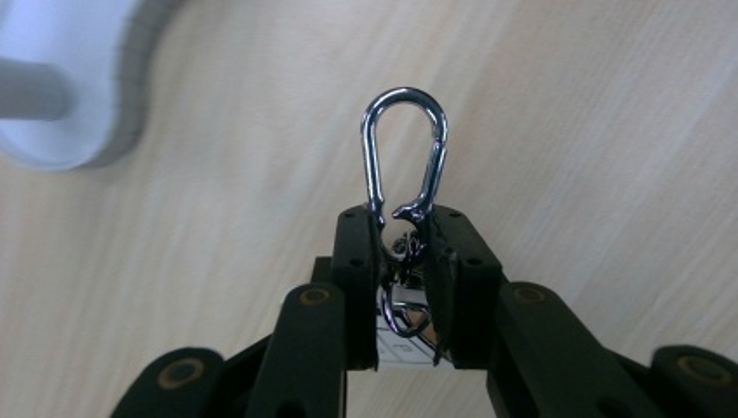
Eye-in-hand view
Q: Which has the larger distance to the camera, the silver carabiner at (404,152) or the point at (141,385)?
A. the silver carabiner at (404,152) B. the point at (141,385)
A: A
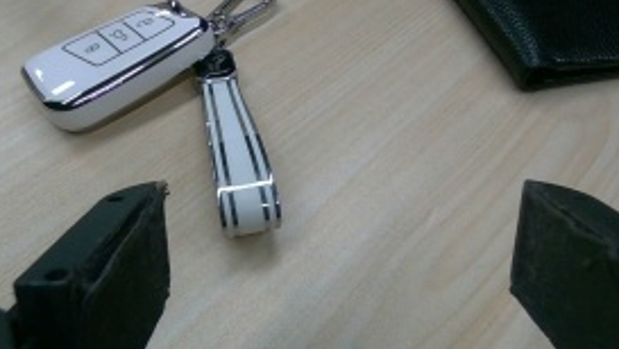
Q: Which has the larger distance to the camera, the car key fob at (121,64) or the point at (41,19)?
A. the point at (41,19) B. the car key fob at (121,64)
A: A
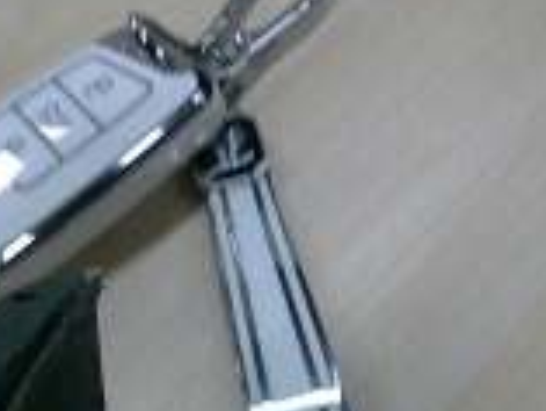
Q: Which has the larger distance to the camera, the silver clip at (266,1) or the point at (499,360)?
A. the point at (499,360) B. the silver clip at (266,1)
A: B
